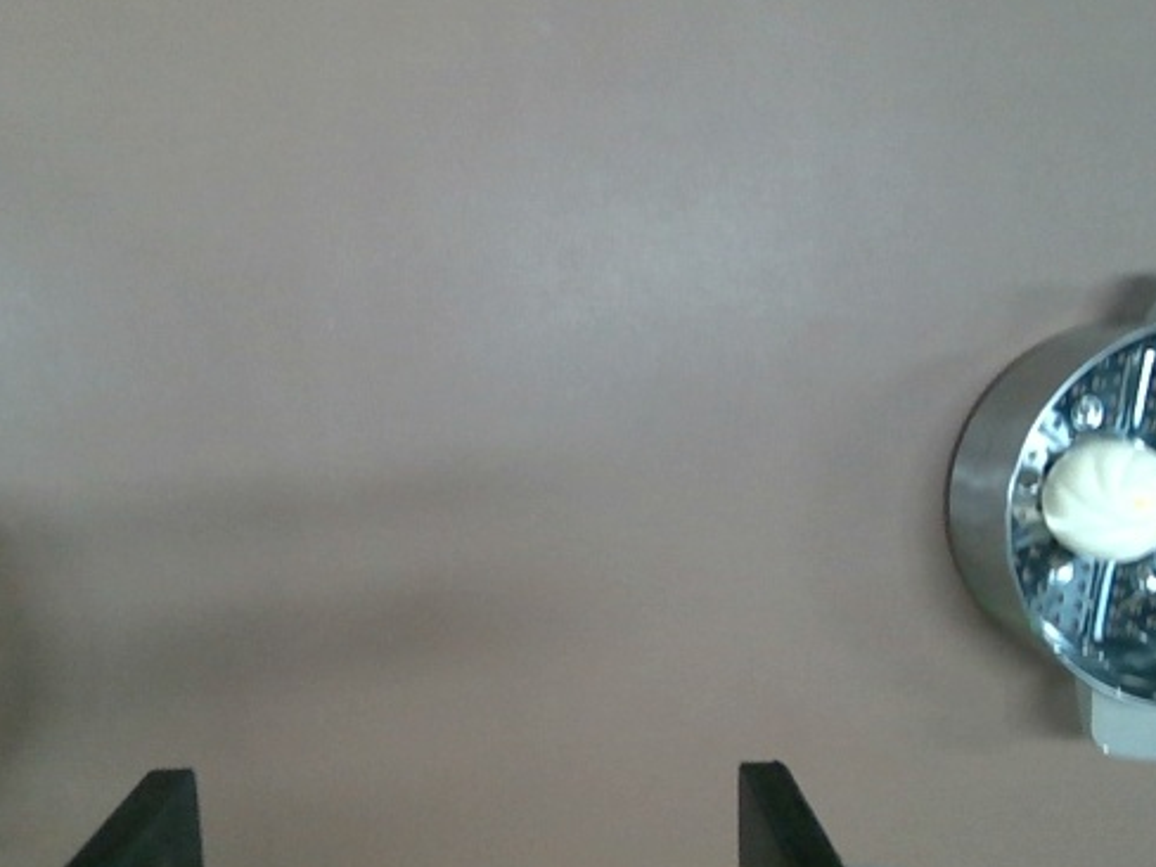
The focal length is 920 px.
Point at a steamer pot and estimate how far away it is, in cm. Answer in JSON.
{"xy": [996, 491], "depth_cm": 55.7}
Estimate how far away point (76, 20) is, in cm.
57.4
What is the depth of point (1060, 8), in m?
0.573
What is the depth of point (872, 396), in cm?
60.1
